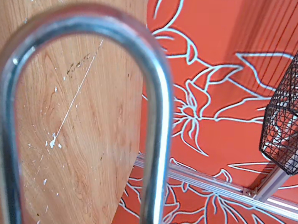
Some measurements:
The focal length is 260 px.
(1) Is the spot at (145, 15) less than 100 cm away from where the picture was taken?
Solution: Yes
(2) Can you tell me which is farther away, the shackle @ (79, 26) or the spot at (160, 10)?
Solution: It's the spot at (160, 10).
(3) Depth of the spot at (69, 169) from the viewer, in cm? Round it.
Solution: Roughly 34 cm from the viewpoint.
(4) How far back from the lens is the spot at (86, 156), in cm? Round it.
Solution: Looks like 40 cm.
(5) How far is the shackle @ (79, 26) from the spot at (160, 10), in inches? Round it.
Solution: It comes to 22 in.
